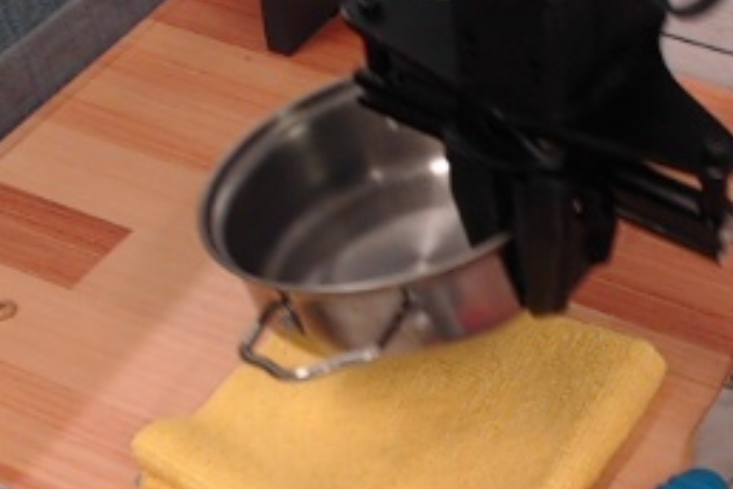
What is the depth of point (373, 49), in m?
0.404
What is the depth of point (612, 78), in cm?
38.0
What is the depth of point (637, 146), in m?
0.367
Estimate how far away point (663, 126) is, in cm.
37.0
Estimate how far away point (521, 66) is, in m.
0.364
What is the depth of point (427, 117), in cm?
40.7
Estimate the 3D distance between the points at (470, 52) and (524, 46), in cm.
1.7
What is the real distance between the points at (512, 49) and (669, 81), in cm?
3.8
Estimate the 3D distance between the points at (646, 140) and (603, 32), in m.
0.025
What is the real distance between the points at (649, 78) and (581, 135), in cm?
2.2
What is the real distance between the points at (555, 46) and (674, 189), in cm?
4.7
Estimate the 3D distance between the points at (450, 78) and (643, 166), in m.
0.047
